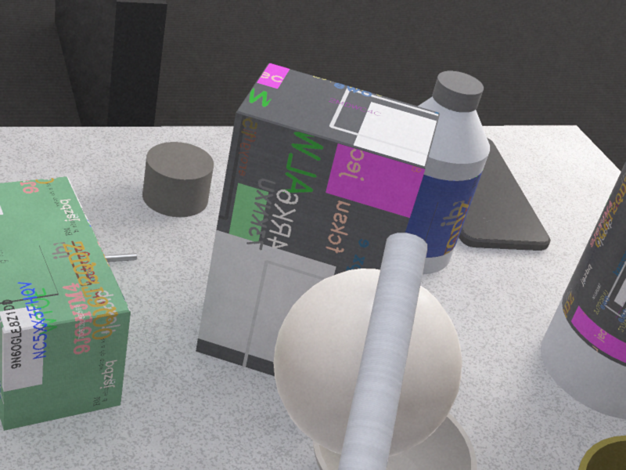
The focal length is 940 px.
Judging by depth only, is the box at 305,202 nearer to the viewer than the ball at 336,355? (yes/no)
No.
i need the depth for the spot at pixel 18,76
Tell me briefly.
Roughly 217.4 cm.
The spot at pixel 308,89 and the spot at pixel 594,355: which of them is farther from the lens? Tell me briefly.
The spot at pixel 594,355 is the farther one.
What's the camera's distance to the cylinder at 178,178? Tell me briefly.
It's about 62.8 cm away.
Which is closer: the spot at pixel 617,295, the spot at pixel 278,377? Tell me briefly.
It looks like the spot at pixel 278,377 is nearer.
